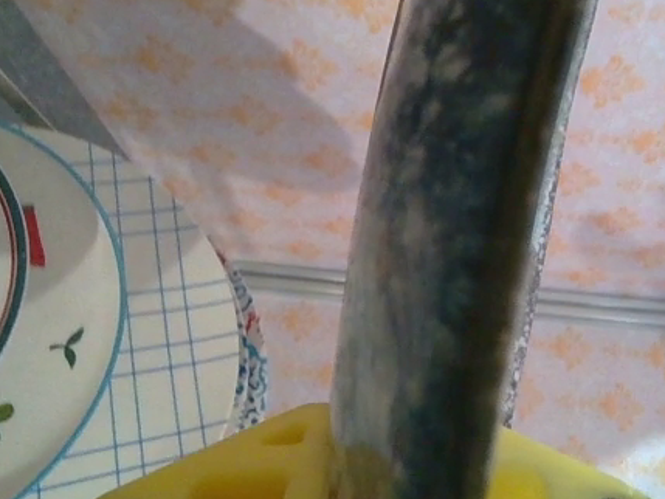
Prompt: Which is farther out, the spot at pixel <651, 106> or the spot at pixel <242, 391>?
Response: The spot at pixel <651, 106>.

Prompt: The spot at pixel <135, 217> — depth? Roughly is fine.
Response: 0.37m.

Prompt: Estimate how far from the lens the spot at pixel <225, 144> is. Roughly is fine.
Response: 0.63m.

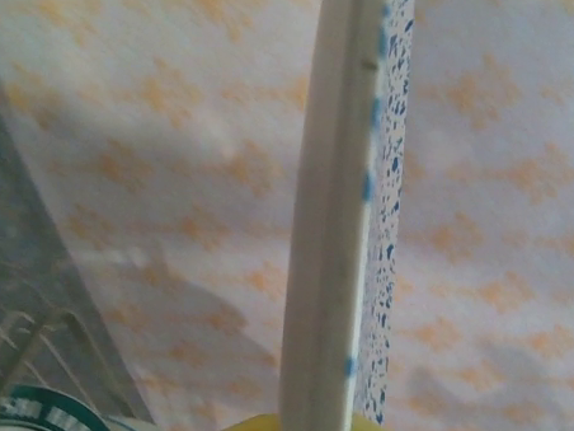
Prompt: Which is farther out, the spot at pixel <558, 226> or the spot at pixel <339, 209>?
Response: The spot at pixel <558, 226>.

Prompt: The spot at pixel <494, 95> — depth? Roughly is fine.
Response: 0.38m.

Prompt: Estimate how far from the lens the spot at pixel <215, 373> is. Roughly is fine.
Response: 0.66m.

